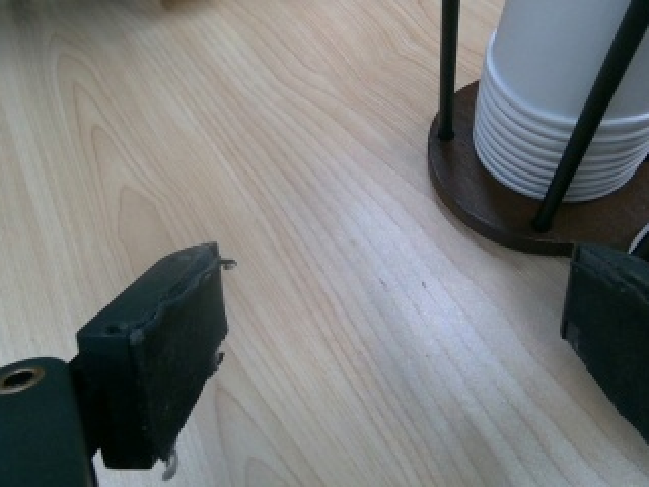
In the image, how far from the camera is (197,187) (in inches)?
9.37

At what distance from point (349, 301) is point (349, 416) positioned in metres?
0.047

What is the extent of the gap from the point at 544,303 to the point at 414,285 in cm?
5.4

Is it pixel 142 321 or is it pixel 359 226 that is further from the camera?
pixel 359 226

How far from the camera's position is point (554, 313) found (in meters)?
0.172

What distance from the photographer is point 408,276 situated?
0.192m

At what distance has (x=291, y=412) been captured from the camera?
172mm

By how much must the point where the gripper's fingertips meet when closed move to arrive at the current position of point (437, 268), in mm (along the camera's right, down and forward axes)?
(32, 5, 80)

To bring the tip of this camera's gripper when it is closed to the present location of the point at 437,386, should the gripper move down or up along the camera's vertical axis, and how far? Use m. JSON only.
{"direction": "down", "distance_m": 0.049}

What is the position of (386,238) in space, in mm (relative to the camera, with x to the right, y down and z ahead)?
(29, -2, 203)

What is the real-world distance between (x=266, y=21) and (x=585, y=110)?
241 mm

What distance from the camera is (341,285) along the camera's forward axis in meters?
0.195

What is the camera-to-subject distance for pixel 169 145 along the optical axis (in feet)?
0.847

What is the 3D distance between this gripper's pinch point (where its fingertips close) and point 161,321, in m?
0.060

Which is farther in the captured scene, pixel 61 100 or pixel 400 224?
pixel 61 100

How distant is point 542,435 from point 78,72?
0.343 metres

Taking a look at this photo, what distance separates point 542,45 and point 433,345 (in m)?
0.116

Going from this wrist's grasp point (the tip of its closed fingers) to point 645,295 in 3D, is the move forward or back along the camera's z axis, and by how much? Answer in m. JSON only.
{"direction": "back", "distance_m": 0.043}

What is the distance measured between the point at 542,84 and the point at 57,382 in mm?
157

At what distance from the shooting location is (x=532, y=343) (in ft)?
0.551

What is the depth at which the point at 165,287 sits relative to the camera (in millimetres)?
78

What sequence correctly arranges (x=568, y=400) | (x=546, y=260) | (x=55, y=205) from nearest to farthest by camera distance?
(x=568, y=400), (x=546, y=260), (x=55, y=205)

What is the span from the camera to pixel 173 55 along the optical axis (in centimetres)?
30.2

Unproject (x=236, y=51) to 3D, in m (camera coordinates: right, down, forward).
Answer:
(-0.057, -0.126, 0.293)

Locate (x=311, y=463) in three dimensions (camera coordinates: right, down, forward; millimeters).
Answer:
(-5, 80, 161)

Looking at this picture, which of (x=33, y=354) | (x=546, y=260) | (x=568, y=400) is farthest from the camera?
(x=33, y=354)
